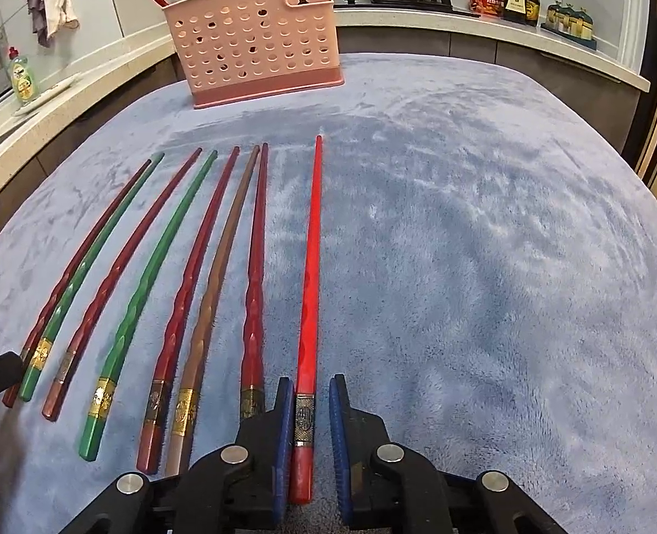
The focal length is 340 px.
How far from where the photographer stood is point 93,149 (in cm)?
35.2

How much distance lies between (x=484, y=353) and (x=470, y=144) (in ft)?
0.59

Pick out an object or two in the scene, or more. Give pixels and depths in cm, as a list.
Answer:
- blue plush cloth [504, 275]: 14.8 cm
- bright red chopstick [311, 287]: 15.4 cm
- pink perforated holder [257, 44]: 31.1 cm

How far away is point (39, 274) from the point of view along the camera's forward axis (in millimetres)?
193

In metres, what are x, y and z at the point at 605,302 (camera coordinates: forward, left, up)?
(0.132, -0.143, -0.013)

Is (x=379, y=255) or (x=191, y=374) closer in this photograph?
(x=191, y=374)

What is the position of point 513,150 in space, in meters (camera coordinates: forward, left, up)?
(0.231, -0.146, 0.095)

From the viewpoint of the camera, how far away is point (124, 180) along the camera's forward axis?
0.868 feet

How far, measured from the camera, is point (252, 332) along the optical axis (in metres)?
0.14

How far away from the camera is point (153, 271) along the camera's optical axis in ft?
0.56

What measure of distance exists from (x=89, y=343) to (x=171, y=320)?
0.183 feet

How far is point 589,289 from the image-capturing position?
5.45 inches

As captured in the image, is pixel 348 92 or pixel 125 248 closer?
pixel 125 248

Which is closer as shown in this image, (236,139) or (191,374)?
(191,374)

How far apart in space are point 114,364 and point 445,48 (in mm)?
869

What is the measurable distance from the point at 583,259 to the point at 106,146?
19.02 inches

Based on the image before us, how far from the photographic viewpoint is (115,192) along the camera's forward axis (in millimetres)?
252

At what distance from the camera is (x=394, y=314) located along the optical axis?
141 millimetres
